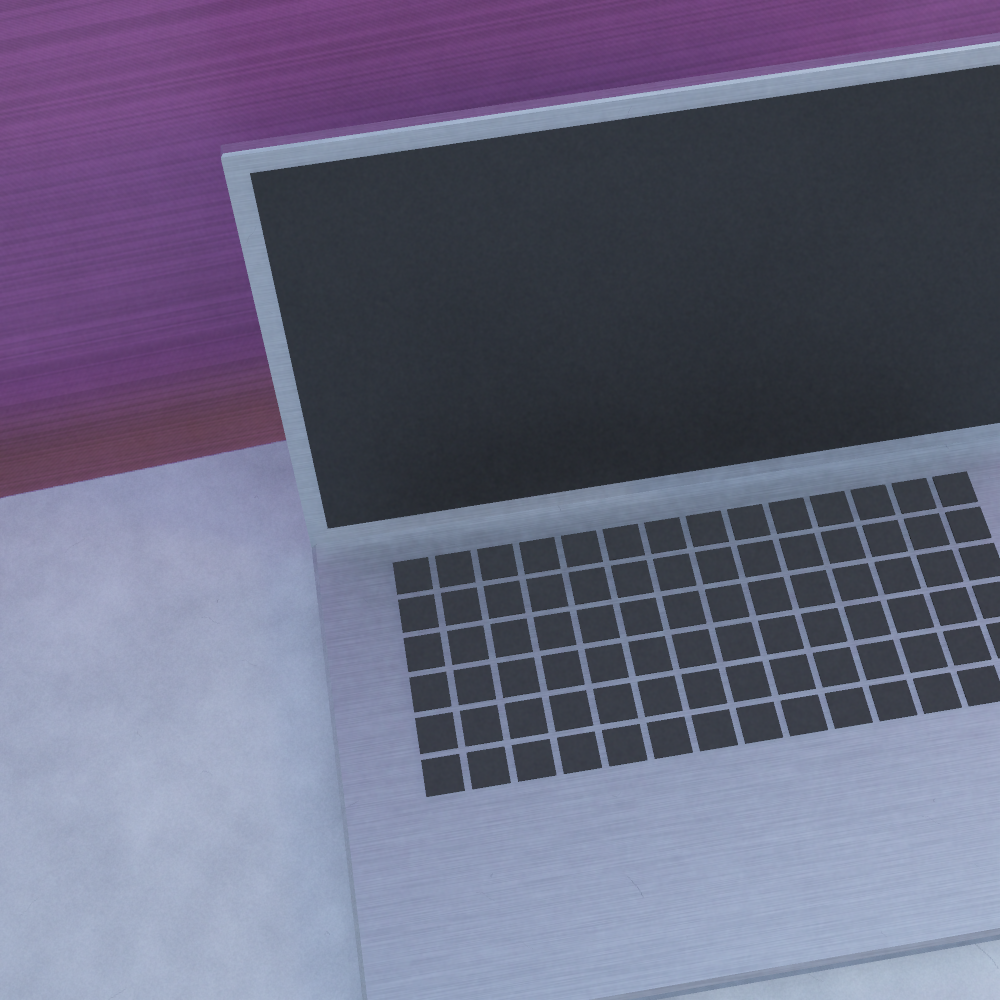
distance the laptop near (652, 519) and the spot at (442, 120)
Answer: 8.7 inches
Hey, which is nearer the camera, the spot at (442, 120) or the spot at (175, 554)?
Answer: the spot at (442, 120)
Checking: how far is the spot at (831, 50) from the spot at (175, 554)?
Answer: 14.3 inches
Find the depth of the laptop near (652, 519).
Answer: 27.7 inches
If I'm looking through this camera, how far away is the spot at (831, 50)?
Answer: 26.0 inches
